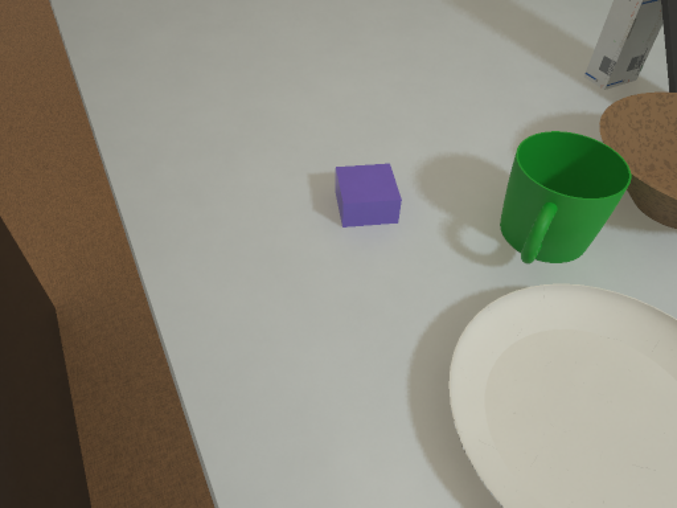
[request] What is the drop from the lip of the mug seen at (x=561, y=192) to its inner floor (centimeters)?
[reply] Around 7 centimeters.
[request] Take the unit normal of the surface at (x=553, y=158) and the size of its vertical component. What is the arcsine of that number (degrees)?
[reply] Around 3 degrees.
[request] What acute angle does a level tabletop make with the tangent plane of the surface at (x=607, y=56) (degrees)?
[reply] Around 90 degrees.
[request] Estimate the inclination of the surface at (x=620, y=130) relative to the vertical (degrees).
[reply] Around 39 degrees.
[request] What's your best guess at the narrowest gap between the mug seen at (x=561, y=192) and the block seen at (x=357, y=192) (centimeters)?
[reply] Around 8 centimeters.
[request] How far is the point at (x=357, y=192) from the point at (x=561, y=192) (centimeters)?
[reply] Around 17 centimeters.
